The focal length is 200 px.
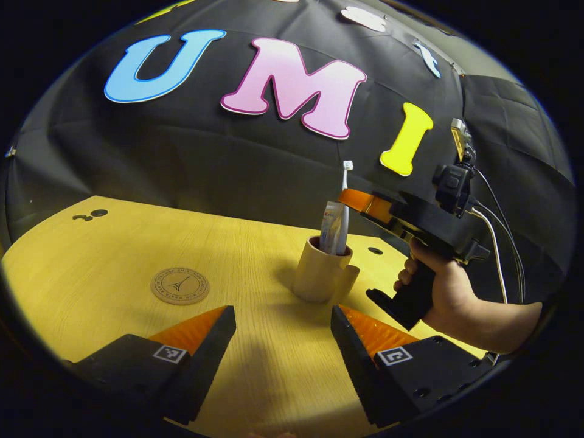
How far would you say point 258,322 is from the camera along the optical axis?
21.2cm

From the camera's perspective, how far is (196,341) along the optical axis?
81 millimetres

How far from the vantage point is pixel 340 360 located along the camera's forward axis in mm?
168

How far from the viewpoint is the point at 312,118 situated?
1.481 ft

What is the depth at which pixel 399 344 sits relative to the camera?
76mm

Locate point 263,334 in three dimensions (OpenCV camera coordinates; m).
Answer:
(-0.034, 0.156, 0.193)

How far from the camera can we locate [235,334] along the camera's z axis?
18.1cm

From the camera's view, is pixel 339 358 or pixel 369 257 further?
pixel 369 257

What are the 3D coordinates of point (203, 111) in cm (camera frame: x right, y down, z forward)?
(-21.1, -29.8, 36.9)

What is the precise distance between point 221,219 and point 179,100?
0.392m

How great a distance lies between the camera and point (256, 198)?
21.31 inches

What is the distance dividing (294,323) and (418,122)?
2.591ft

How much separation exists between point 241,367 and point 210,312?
0.309ft

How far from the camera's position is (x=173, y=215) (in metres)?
0.457

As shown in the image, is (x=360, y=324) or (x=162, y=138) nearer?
(x=360, y=324)

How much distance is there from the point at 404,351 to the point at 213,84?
0.580 m

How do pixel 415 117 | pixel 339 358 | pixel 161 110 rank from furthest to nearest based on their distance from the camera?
pixel 415 117
pixel 161 110
pixel 339 358

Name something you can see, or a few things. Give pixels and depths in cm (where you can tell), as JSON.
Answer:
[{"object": "wooden tabletop", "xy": [110, 262]}, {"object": "beige cup", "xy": [319, 277], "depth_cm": 26.4}, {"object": "round coaster", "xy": [180, 286], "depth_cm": 23.1}, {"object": "toothpaste", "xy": [330, 228], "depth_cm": 25.9}]
